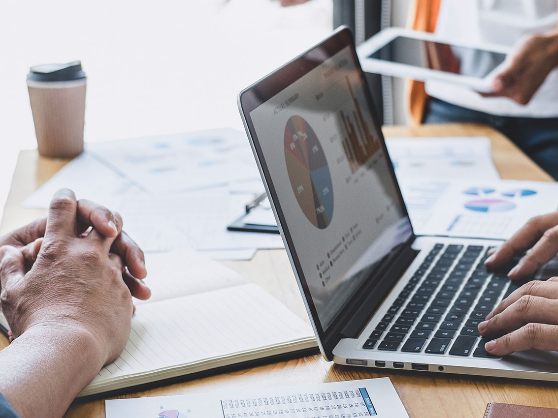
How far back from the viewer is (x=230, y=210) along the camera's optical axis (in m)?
1.18

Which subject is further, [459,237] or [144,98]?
[144,98]

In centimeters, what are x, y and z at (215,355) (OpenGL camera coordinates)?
(-6, -14, -71)

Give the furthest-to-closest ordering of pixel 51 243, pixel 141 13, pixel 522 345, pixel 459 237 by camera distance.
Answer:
pixel 141 13 > pixel 459 237 > pixel 51 243 > pixel 522 345

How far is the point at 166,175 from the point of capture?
1.36 meters

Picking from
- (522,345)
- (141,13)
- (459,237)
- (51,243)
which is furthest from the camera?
(141,13)

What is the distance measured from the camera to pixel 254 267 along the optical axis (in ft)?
3.16

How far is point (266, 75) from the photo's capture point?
0.74 m

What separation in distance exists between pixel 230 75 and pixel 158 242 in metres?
1.46

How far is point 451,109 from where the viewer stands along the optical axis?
1666 millimetres

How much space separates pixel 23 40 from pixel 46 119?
81cm

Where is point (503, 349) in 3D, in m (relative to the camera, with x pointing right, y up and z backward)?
(0.21, -0.13, -0.66)

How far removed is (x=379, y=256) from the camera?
851 millimetres

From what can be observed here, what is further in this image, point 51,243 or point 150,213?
point 150,213

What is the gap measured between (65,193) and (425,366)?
43 cm

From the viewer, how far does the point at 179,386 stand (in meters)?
0.69

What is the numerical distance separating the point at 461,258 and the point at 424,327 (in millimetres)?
211

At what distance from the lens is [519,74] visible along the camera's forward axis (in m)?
1.36

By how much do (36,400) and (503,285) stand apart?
50 centimetres

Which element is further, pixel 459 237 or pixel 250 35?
pixel 250 35

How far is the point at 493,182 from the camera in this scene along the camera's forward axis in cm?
124

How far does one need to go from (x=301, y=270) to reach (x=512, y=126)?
104 centimetres

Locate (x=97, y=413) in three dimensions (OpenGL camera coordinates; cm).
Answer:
(-16, -18, -65)
